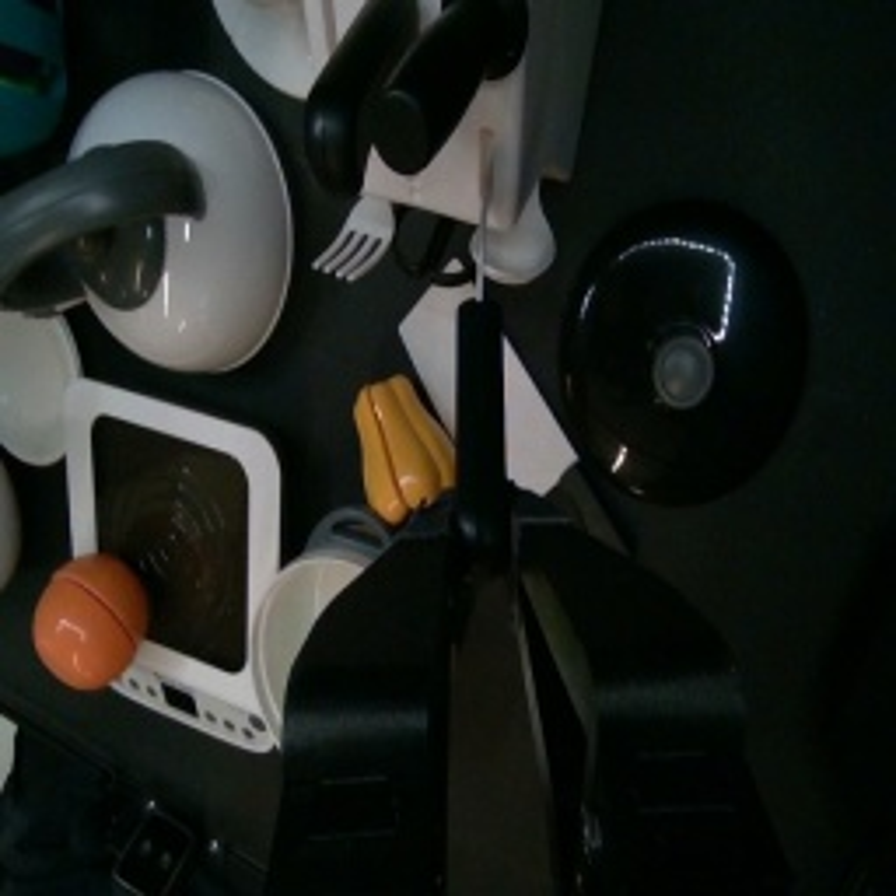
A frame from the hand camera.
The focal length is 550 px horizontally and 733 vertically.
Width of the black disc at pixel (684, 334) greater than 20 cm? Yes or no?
No
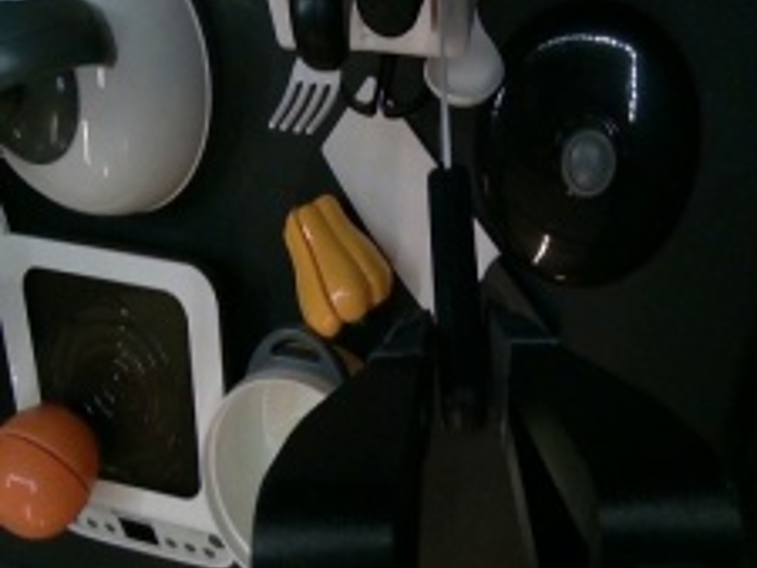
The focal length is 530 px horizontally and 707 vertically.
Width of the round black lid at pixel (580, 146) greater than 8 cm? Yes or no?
Yes
